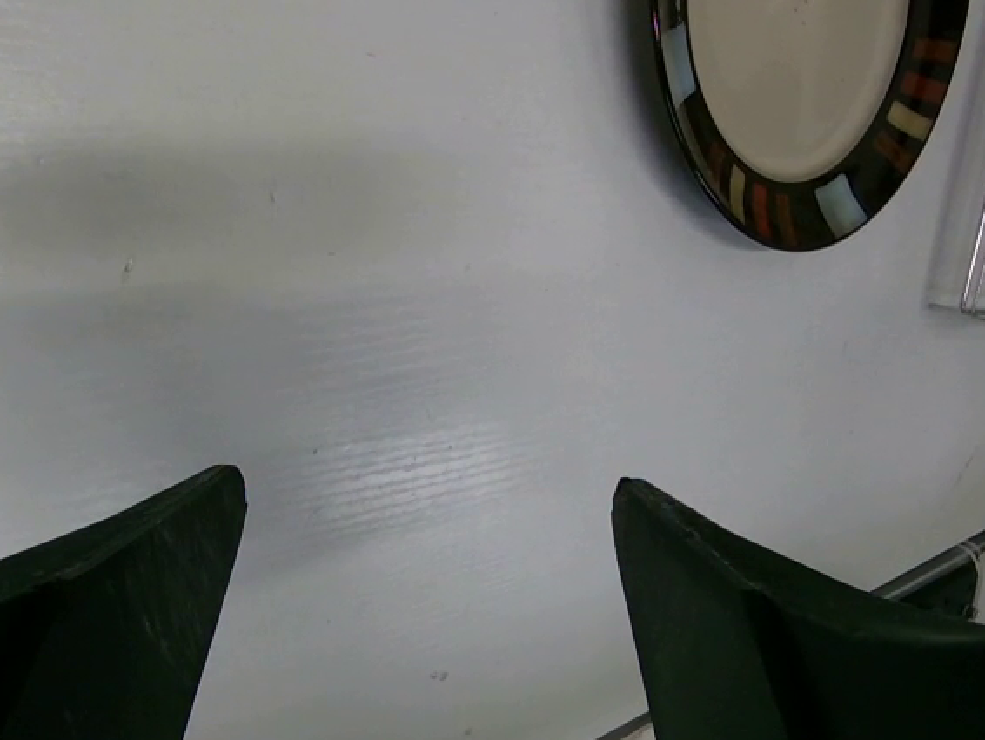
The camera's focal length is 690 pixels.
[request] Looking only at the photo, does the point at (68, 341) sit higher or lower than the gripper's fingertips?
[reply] Higher.
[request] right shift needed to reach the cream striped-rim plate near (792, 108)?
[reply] Yes.
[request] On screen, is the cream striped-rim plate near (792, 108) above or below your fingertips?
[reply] Above.
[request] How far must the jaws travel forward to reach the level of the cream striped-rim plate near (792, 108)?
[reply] Roughly 0.235 m.
